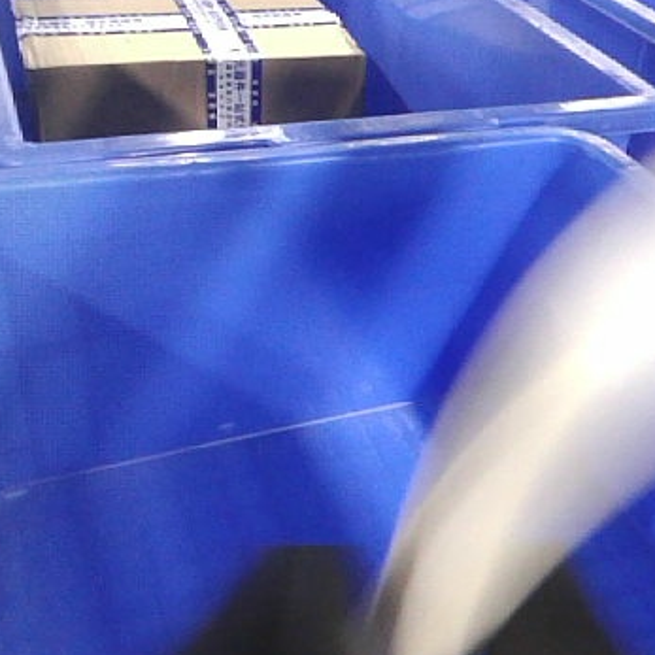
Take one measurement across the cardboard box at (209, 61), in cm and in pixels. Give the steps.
Real size: about 24.8 cm
Edges: (28, 69), (363, 55)
Size in the image = sqrt((363 - 28)^2 + (69 - 55)^2) = 335 px
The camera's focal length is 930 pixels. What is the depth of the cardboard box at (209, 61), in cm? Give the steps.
Distance from the camera = focal length * real size / size in the image = 930 * 24.8 / 335 = 68.8 cm
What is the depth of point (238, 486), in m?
0.468
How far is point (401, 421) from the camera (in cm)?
51.6
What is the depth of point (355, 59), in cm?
74.2
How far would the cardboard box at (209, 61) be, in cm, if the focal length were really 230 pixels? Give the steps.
Distance from the camera = focal length * real size / size in the image = 230 * 24.8 / 335 = 17.0 cm
